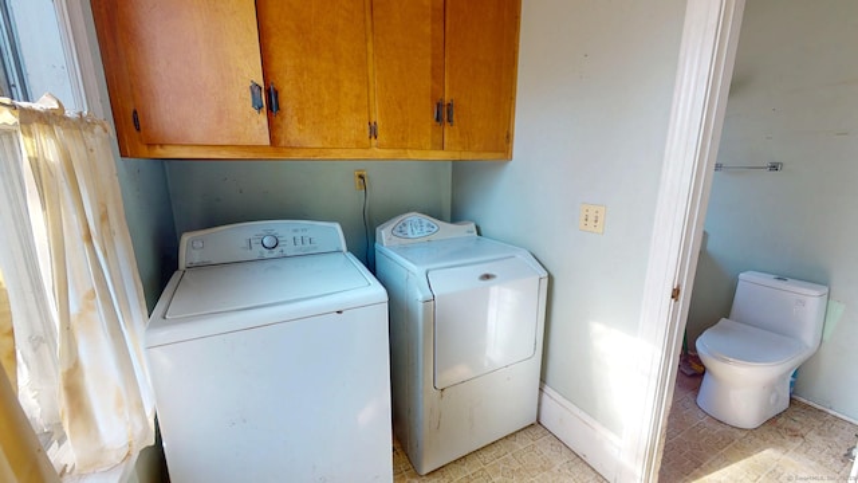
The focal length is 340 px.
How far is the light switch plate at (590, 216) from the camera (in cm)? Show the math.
Edge pixels: (592, 203), (592, 233)
Real size ≈ 12.5 cm
Size in pixels = 233 - 203 = 30 px
Distance from the camera = focal length × real size / size in pixels = 340 × 12.5 / 30 = 141.7 cm
